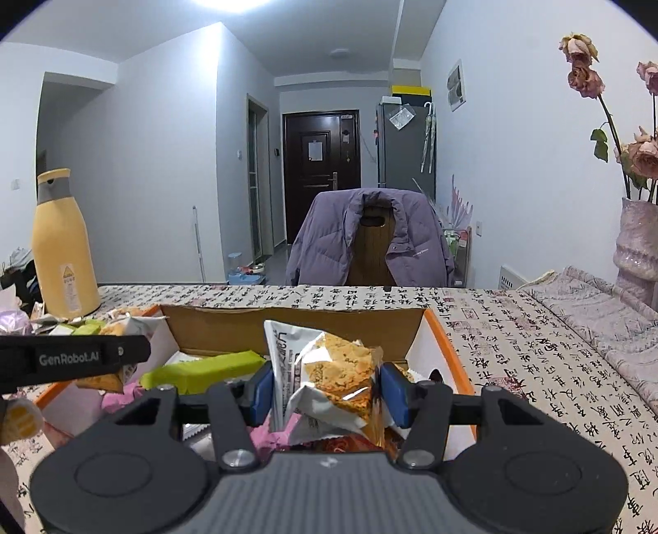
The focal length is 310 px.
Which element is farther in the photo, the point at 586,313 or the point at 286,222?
the point at 286,222

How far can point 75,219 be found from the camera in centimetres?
43.7

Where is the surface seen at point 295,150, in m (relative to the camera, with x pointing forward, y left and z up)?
(4.295, 0.532, 2.237)

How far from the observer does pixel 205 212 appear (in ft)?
8.310

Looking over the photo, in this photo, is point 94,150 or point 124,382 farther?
point 94,150

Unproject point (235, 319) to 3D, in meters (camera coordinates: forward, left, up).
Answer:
(0.341, 0.109, -0.026)

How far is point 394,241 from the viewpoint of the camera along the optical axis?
107.0 cm

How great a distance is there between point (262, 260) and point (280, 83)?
2.689 meters

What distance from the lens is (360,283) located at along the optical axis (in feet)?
3.804

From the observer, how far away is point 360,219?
44.15 inches

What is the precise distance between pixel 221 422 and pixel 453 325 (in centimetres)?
41.7

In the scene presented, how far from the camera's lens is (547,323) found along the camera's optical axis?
0.412m

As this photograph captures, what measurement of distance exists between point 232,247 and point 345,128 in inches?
103.96

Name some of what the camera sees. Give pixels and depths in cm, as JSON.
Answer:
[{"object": "crumpled cracker packet", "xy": [333, 370], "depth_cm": 13.5}, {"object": "jacket-draped chair", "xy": [370, 242], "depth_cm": 112.5}]

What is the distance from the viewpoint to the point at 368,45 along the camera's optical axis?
2655 millimetres

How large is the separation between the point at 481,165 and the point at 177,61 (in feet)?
9.266

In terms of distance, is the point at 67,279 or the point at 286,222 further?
the point at 286,222

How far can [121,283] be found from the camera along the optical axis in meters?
2.835
